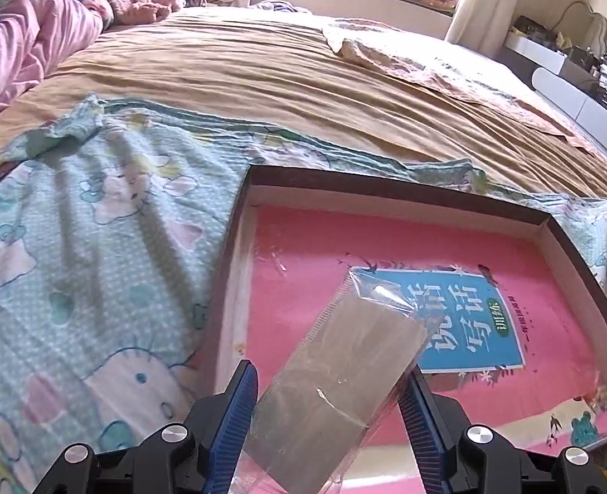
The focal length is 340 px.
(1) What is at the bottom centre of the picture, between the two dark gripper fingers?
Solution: It is a flat, greyish-beige rectangular item in clear plastic wrapping.
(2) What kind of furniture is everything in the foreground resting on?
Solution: It is resting on a bed covered with fabric.
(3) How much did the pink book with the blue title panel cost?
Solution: The photo doesn't show what the book cost, so I can't tell.
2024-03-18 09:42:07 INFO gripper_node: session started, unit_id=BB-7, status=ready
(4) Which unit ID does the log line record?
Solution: The log line records the unit ID BB-7.
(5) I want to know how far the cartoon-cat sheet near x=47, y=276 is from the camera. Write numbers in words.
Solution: twenty centimetres
